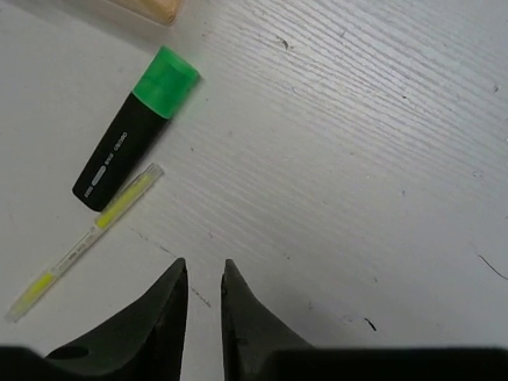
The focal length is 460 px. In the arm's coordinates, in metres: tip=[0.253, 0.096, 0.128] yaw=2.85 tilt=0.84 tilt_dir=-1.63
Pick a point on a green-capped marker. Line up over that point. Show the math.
Green-capped marker: pixel (162, 90)
Spot straight below the gripper: (265, 231)
Gap right in the picture ≈ -0.055 m
Gap up in the picture ≈ 0.079 m
Picture right, in the arm's axes = (cos(yaw), sin(yaw)) = (cos(2.85), sin(2.85)) = (-0.958, 0.287)
Picture up, in the arm's axes = (-sin(yaw), cos(yaw)) = (-0.287, -0.958)
Move = gap right × picture right + gap up × picture up = -0.055 × (-0.958, 0.287) + 0.079 × (-0.287, -0.958) = (0.030, -0.091) m
Target = tip + move = (0.253, 0.096) + (0.030, -0.091) = (0.283, 0.005) m
Length of the move = √(0.030² + (-0.091)²) = 0.096 m
Lined up before moving (within 0.02 m)? 0.096 ≥ 0.02, so no
